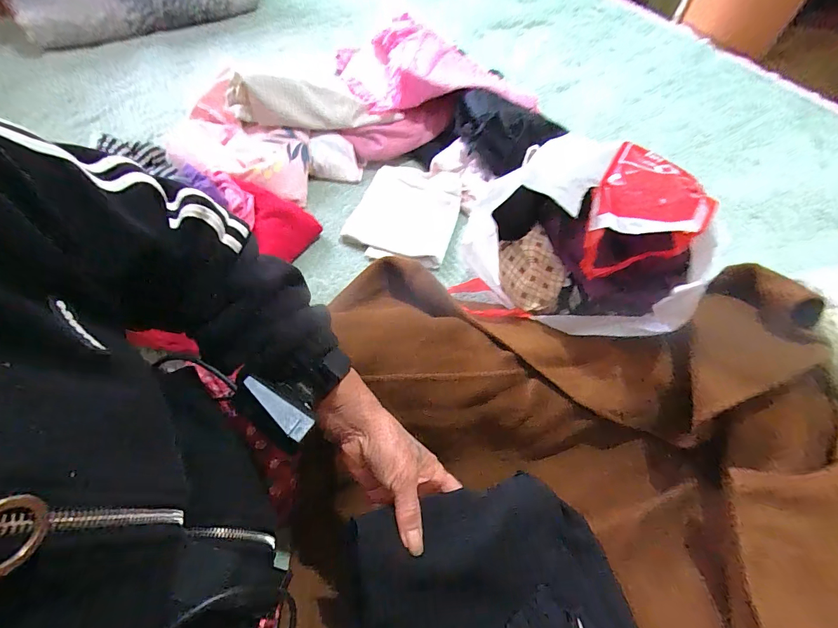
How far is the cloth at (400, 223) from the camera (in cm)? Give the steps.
Opposite edges: (345, 220), (451, 239)
Physical span ≈ 18.9 cm
Span in pixels = √((451 - 345)² + (239 - 220)²) = 108 px
Focal length ≈ 380 px
Depth = focal length × physical span / span in pixels = 380 × 18.9 / 108 = 66.5 cm
